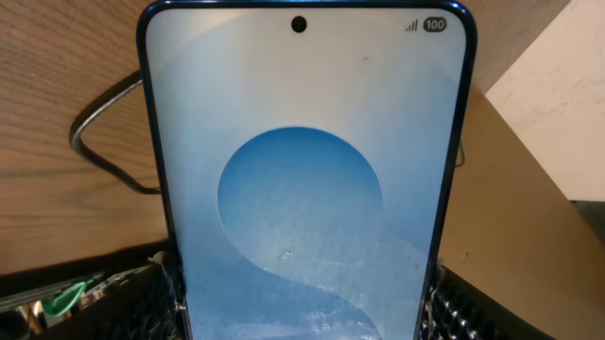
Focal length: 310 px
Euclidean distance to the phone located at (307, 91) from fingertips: 2.3 inches.
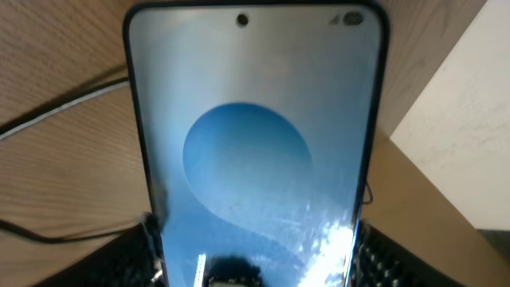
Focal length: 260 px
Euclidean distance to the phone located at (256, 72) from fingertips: 2.3 inches.
